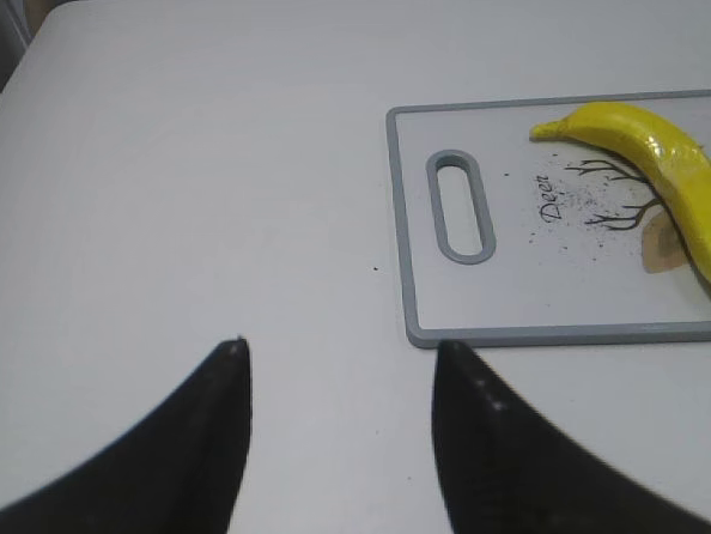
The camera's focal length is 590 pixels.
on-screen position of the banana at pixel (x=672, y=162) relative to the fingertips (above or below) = above
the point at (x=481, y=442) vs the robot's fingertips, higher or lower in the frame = lower
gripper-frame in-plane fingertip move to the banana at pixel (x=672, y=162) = 231 mm right; 28 mm down
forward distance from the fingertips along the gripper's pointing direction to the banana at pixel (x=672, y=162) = 300 mm
